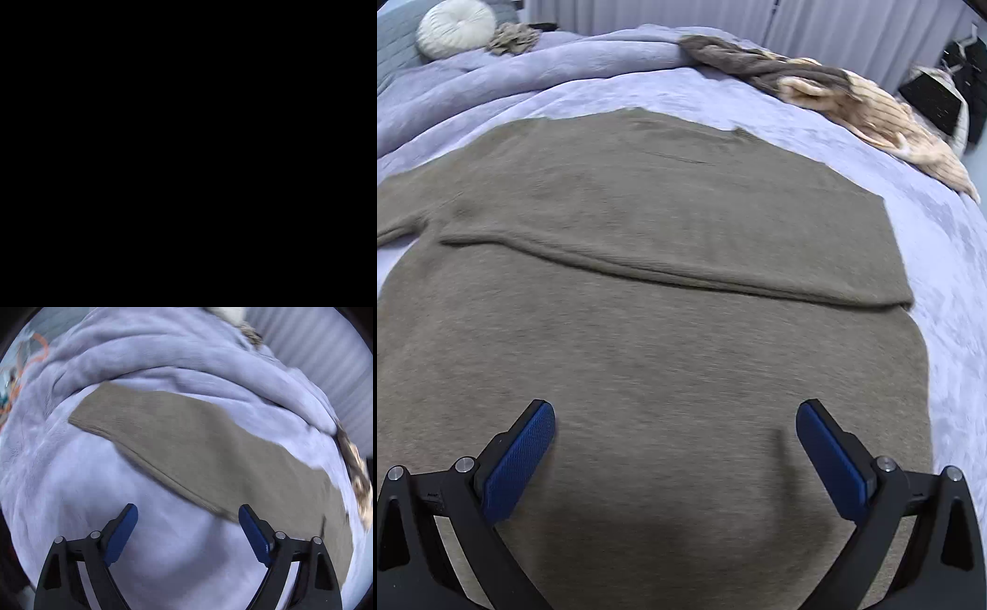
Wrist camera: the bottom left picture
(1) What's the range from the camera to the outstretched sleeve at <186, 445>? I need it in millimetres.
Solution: 144 millimetres
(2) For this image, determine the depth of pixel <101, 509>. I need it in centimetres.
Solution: 10.1 centimetres
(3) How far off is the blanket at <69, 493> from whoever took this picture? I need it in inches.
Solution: 3.8 inches
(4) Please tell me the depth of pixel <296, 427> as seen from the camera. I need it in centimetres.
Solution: 27.0 centimetres
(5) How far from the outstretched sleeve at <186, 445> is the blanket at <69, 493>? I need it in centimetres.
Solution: 12.4 centimetres
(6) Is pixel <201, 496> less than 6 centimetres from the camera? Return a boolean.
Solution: false
